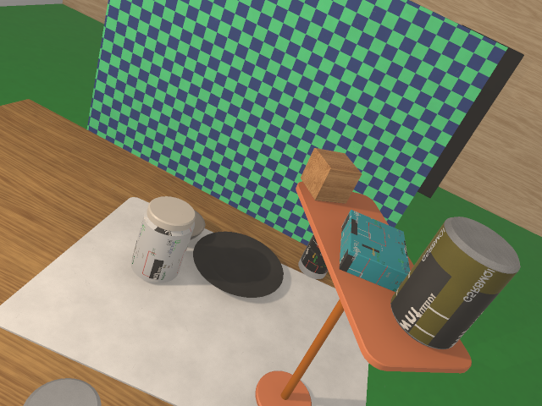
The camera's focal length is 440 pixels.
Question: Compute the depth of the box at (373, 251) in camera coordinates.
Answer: It's 0.461 meters away.

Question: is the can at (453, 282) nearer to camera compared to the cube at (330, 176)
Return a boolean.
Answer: true

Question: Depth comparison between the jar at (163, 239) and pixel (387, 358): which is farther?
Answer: Probably the jar at (163, 239).

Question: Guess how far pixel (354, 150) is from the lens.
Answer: Around 1.116 meters.

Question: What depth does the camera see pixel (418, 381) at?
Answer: Approximately 1.962 meters.

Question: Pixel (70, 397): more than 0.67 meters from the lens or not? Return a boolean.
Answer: false

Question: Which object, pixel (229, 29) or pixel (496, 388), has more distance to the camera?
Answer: pixel (496, 388)

